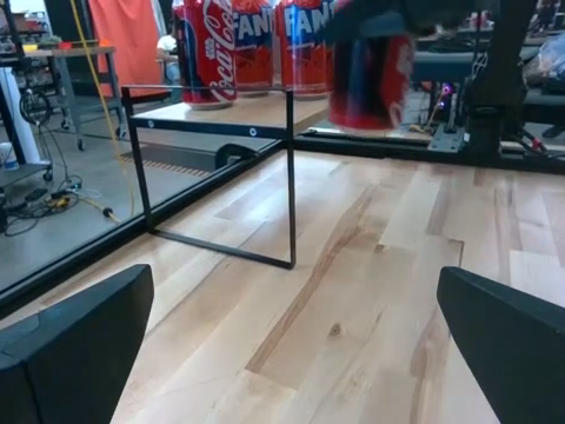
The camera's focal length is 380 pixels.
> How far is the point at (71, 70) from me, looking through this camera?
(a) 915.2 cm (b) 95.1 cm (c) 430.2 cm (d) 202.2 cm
(c)
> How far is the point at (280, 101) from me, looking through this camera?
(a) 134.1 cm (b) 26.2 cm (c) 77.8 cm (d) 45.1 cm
(d)
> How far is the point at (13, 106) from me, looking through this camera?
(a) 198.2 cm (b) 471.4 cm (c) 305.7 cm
(c)
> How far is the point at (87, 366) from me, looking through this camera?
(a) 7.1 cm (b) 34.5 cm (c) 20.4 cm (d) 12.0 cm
(a)
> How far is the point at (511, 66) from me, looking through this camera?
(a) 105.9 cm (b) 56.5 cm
(b)
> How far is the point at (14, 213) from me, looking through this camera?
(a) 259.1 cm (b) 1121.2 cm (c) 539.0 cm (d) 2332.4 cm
(a)
